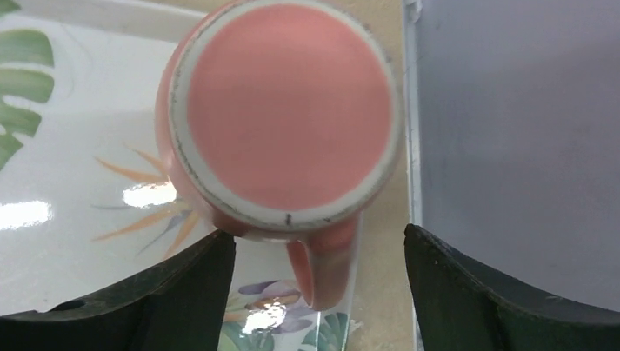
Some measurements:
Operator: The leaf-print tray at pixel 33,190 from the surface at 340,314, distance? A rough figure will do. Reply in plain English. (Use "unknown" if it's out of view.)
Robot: I'd say 6 inches.
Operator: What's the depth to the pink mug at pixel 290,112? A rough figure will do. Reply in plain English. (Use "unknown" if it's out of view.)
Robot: 4 inches, roughly.
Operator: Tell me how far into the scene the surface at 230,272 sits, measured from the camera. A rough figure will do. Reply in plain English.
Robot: Its depth is about 5 inches.
